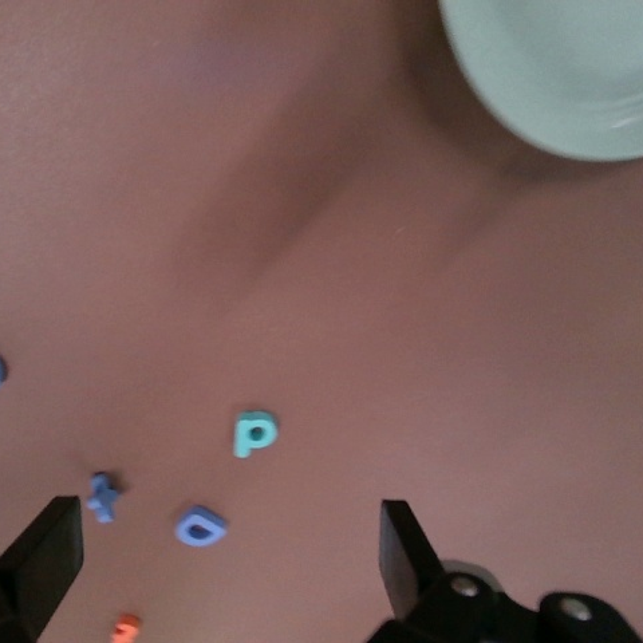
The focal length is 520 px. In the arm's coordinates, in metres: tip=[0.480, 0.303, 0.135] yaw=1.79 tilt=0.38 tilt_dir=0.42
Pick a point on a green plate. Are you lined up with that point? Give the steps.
Green plate: at (590, 79)
Spot straight below the gripper: (226, 311)
Offset right in the image ≈ 0.175 m
Offset up in the image ≈ 0.116 m
Image right, in the arm's axes = (cos(yaw), sin(yaw)) = (cos(1.79), sin(1.79)) = (-0.217, 0.976)
Image up, in the arm's axes = (-sin(yaw), cos(yaw)) = (-0.976, -0.217)
Move = offset right * image right + offset up * image up = 0.175 * (-0.217, 0.976) + 0.116 * (-0.976, -0.217) = (-0.151, 0.146) m
Target = tip + move = (0.480, 0.303) + (-0.151, 0.146) = (0.329, 0.449) m
Length of the move = sqrt((-0.151)^2 + 0.146^2) = 0.210 m
Lined up (within 0.02 m)? 0.210 >= 0.02, so no
